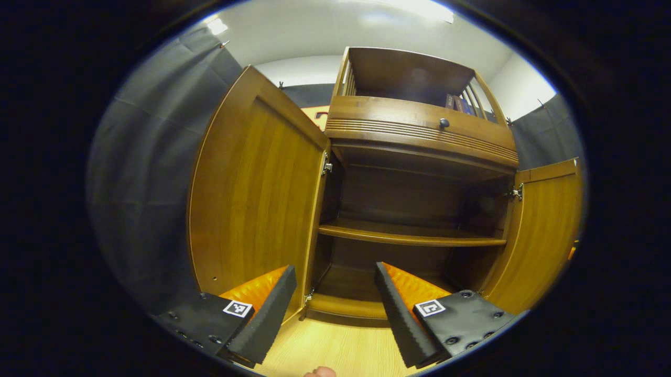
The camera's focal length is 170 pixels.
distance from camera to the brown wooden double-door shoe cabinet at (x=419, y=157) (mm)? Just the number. 383
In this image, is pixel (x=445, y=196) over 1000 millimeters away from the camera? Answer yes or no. no
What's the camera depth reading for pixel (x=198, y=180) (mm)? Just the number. 100
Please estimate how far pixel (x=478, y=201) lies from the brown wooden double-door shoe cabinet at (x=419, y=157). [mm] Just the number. 400
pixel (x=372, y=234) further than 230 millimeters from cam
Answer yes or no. yes
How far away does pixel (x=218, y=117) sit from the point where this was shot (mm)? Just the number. 104
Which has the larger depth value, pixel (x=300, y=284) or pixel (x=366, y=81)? pixel (x=366, y=81)
